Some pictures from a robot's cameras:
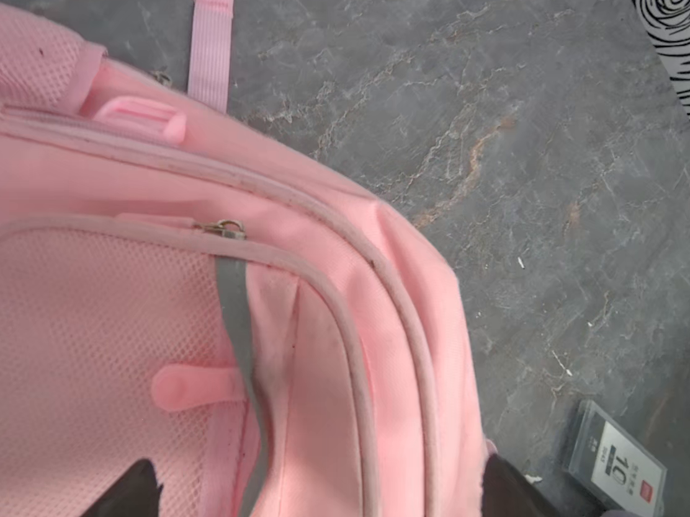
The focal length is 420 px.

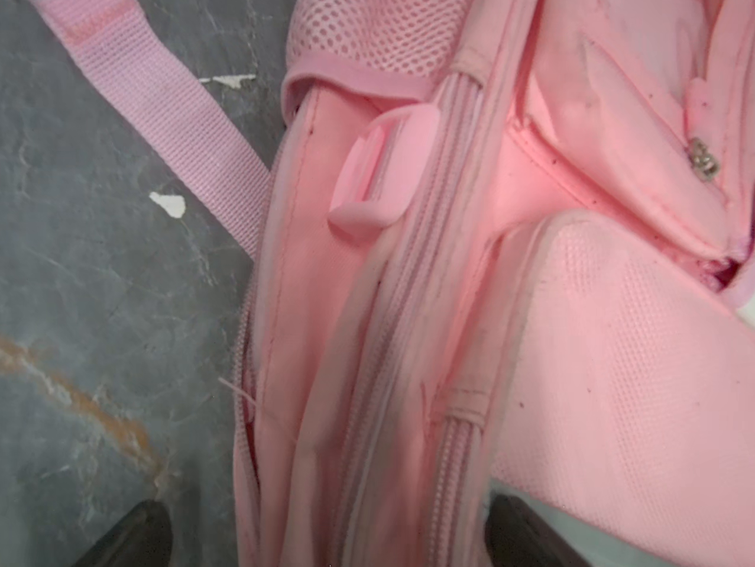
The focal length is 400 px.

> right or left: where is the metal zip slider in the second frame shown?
Right.
